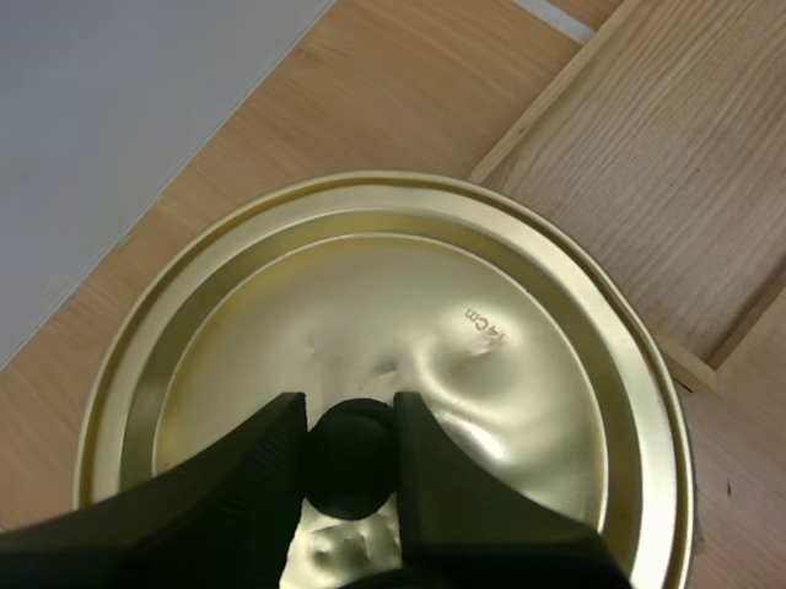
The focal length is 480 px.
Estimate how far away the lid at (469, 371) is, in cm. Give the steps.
Physical span ≈ 15.2 cm
Edge pixels: (126, 321), (676, 402)
Span in the image = √((676 − 126)² + (402 − 321)²) = 556 px
Depth = focal length × physical span ÷ span in the image = 480 × 15.2 ÷ 556 = 13.1 cm
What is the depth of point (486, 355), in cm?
13.9
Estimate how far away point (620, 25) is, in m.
0.257
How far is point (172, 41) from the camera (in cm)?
31.2
